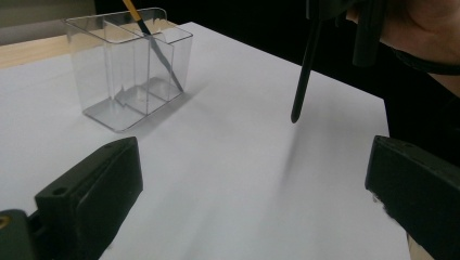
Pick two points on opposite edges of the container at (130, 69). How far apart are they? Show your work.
Physical size ≈ 13.0 cm
Opposite edges: (75, 77), (187, 63)
Size in the image = sqrt((187 - 75)^2 + (77 - 63)^2) = 113 px
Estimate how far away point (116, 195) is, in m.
0.072
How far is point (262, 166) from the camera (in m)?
0.271
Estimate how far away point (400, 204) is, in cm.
6.8
